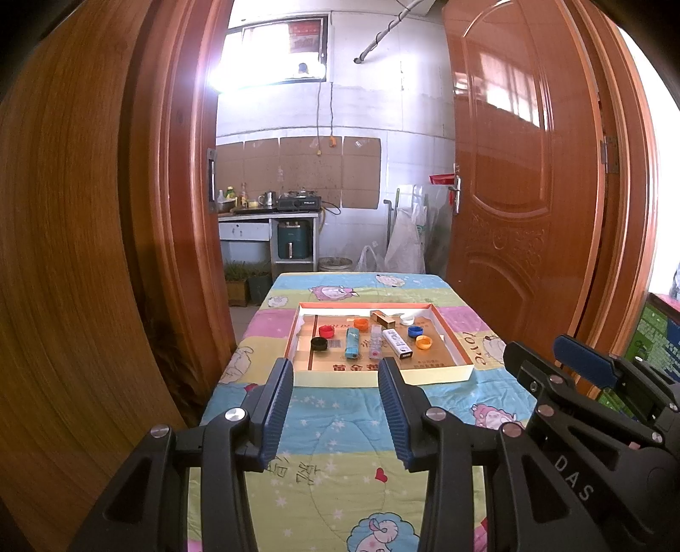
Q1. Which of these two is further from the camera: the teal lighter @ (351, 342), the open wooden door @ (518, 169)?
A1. the open wooden door

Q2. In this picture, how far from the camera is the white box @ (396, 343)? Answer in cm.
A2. 45.5 cm

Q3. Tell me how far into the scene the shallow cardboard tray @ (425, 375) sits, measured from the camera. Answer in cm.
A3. 36.4 cm

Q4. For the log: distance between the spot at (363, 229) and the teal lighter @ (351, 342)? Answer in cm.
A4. 194.0 cm

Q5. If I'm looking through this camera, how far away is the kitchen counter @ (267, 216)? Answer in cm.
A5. 173.0 cm

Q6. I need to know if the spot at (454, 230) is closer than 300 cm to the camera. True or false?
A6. true

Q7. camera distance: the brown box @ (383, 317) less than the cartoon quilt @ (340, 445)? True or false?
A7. false

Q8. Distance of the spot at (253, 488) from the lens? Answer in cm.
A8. 21.1 cm

